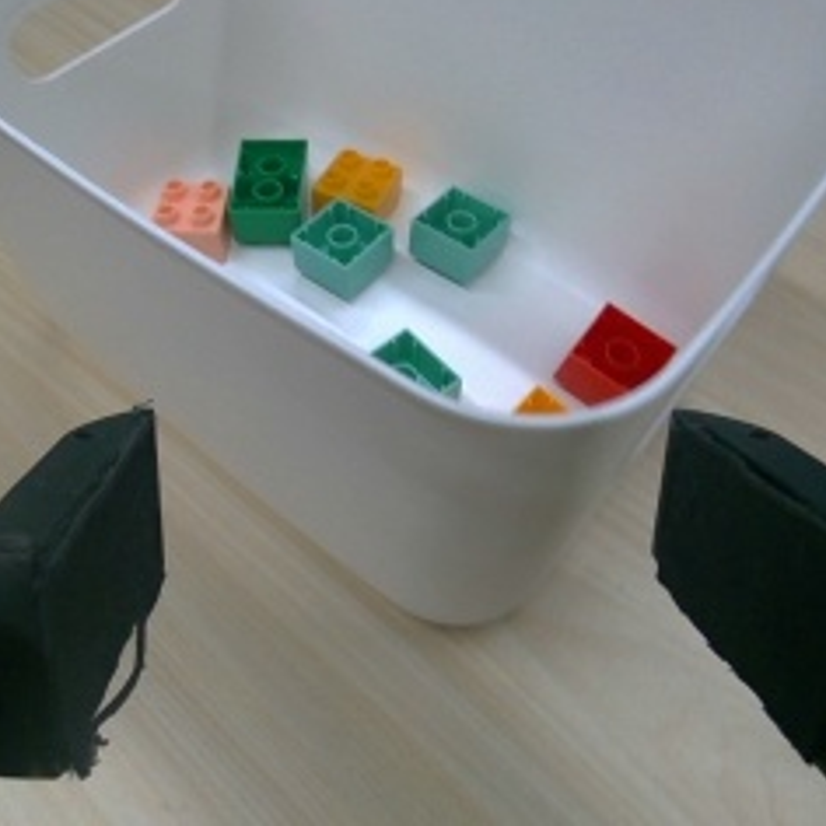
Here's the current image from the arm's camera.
Query: Would light from a torch held at the dark green brick seen at <271, 183> have to travel left or right across the picture to reach the red brick seen at <614, 355>?
[A] right [B] left
Result: A
Query: Cropping away the upper part of the picture bit by bit, which of the red brick seen at <614, 355> or the dark green brick seen at <271, 183> is the last to remain?
[A] the red brick [B] the dark green brick
Result: A
Query: Which direction, right or left as seen by the camera, moves the red brick seen at <614, 355> horizontally farther from the dark green brick seen at <271, 183>?
[A] left [B] right
Result: B
